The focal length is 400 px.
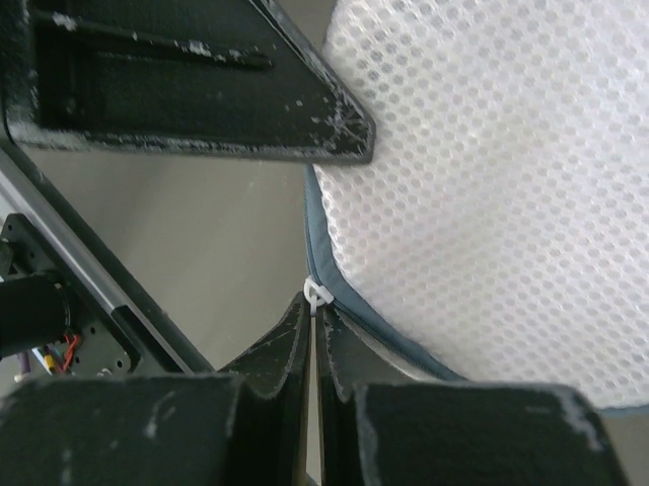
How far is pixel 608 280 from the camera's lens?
4.55 inches

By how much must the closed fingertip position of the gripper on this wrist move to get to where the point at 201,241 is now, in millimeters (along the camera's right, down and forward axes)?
(-87, -24, 144)

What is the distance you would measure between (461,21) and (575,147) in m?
0.047

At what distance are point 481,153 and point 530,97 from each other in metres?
0.019

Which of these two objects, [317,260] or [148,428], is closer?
[148,428]

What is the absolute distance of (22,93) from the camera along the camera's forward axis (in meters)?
0.075

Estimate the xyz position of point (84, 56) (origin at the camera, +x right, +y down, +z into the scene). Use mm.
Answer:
(-52, -41, 85)

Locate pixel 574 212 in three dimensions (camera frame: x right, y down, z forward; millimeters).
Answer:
(73, -10, 114)

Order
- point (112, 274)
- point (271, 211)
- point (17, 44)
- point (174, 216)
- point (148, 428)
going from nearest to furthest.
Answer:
1. point (148, 428)
2. point (17, 44)
3. point (271, 211)
4. point (174, 216)
5. point (112, 274)

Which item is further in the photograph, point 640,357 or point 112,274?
point 112,274

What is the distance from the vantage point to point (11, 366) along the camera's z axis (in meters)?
0.423

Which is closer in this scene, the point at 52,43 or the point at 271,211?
the point at 52,43

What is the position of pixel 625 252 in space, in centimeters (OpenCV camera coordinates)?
(8.7, 0.2, 11.4)

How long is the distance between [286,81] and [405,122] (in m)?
0.035

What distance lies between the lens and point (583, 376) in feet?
0.400

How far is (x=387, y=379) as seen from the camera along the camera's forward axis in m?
0.074

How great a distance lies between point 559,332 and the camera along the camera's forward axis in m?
0.121

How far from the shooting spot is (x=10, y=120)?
0.246ft

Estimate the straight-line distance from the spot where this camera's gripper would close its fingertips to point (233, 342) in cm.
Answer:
16.4

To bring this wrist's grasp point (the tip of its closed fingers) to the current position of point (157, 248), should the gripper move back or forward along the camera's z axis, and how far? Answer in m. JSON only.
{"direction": "forward", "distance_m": 0.163}

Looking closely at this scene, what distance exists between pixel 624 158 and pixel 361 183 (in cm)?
7.3

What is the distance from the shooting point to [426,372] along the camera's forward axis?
12.4 cm

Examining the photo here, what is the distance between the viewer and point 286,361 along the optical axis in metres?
0.083

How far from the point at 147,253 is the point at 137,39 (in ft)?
0.853

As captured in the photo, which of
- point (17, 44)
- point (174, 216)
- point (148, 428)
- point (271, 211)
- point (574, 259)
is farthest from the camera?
point (174, 216)

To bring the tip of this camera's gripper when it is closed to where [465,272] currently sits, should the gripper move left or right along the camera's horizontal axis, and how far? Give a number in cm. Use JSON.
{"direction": "right", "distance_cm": 4.7}

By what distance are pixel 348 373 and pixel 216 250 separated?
0.228 meters
